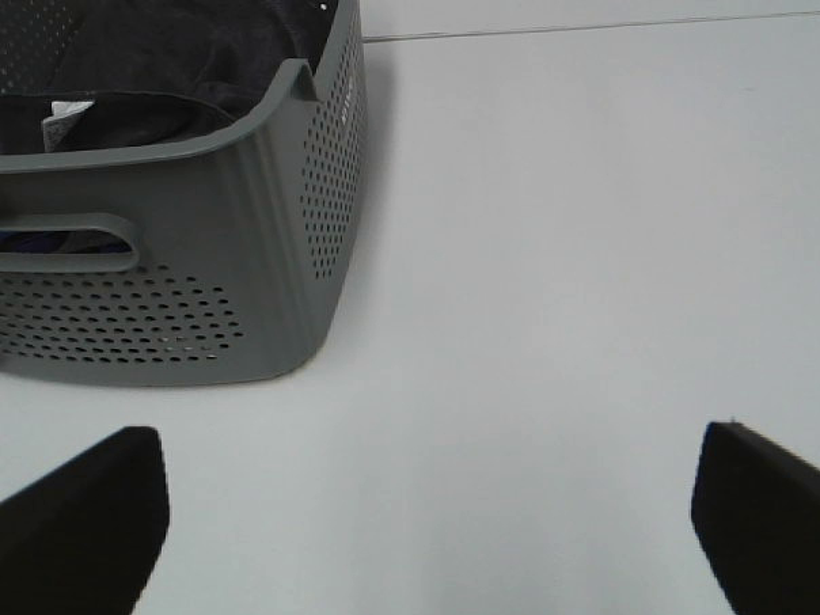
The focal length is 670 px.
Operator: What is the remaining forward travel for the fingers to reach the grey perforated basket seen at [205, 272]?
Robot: 21.7 centimetres
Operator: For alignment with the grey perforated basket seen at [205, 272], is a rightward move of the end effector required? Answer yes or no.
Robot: no
